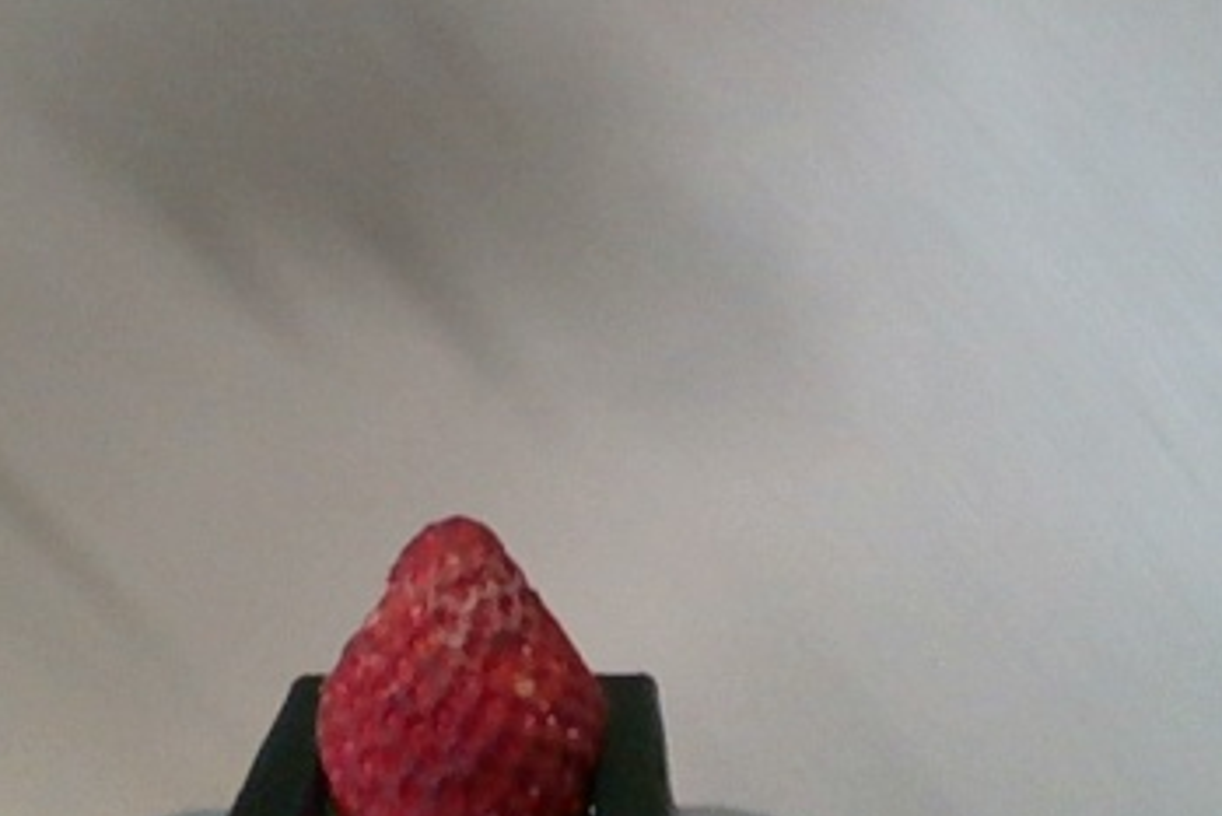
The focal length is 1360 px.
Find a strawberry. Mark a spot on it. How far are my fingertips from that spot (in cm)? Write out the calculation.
Where the fingertips would meet: at (472, 747), depth ≈ 16.4 cm
Strawberry: at (456, 730), depth ≈ 13.7 cm
Forward = object depth − fingertip depth = 13.7 − 16.4 = -2.7 cm
Right of the fingertips ≈ 0.0 cm
Down from the fingertips ≈ -1.2 cm
Total distance = √(forward² + right² + down²) = √((-2.7)² + 0.0² + (-1.2)²) = 3.0 cm
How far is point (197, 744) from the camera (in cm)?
27.7
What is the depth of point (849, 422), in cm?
25.1
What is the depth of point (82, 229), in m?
0.25
